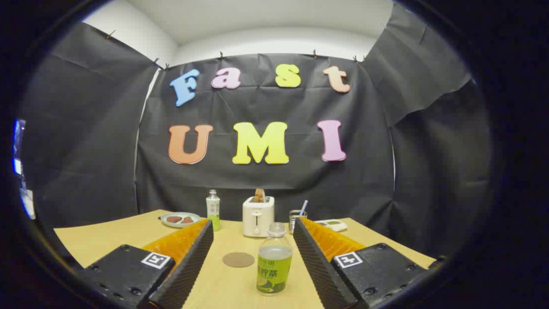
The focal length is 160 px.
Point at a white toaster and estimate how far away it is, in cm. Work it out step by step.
Position in the image: (258, 216)
Edges: (242, 216), (274, 216)
Apparent span = 274 - 242 = 32 px
Physical span ≈ 12.4 cm
Depth = focal length * physical span / apparent span = 160 * 12.4 / 32 = 62.0 cm
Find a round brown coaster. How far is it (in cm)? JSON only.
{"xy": [239, 260], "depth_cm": 38.6}
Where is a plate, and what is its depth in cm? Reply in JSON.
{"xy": [179, 219], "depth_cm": 68.6}
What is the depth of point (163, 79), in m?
1.151
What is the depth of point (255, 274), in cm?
30.6
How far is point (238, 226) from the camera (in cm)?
71.0
